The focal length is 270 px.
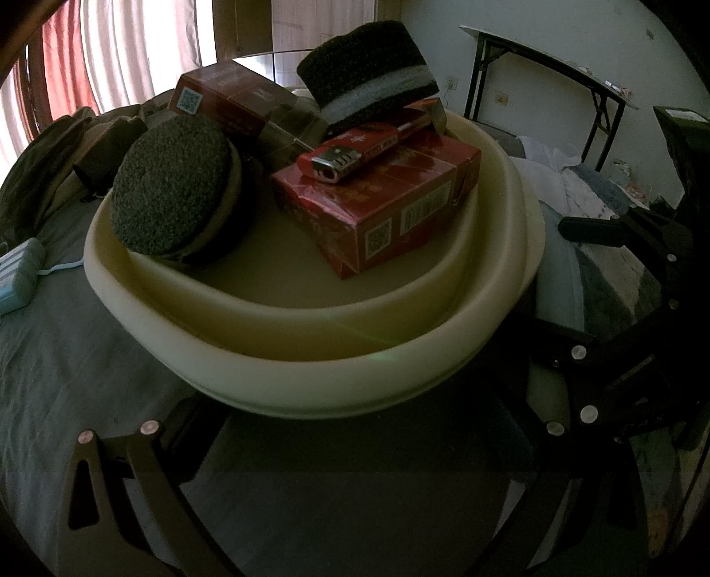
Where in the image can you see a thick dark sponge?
(368, 76)

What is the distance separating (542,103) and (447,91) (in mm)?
667

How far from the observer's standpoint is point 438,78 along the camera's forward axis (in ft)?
4.506

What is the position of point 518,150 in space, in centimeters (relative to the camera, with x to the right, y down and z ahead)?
(17.8, -14.9, 21.9)

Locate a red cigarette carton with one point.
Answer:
[391, 218]

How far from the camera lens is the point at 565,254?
0.442ft

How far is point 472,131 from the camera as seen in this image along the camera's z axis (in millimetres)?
175

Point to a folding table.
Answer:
(546, 60)

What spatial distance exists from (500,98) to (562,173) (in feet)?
5.834

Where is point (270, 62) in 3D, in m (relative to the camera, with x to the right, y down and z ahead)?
(-0.542, -1.597, 1.352)

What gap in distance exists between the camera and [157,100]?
0.286 m

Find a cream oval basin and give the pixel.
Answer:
(311, 377)

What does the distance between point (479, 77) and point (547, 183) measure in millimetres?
1795

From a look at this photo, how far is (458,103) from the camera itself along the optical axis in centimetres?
145.2

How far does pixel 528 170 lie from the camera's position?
195 mm

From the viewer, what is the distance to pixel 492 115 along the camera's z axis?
140.0 centimetres

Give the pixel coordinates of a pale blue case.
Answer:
(18, 275)

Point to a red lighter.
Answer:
(351, 153)

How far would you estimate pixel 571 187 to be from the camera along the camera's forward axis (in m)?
0.185
